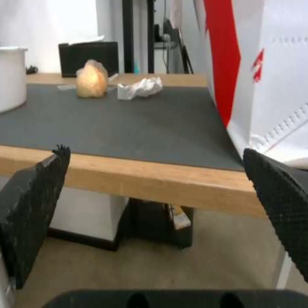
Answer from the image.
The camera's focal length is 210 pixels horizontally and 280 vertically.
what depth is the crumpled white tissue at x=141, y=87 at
476 mm.
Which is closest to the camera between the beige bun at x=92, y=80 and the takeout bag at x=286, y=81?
The takeout bag.
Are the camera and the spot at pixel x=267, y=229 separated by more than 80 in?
Nope.
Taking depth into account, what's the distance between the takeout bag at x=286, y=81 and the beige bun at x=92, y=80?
400 mm.
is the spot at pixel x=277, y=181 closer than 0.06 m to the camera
Nope.
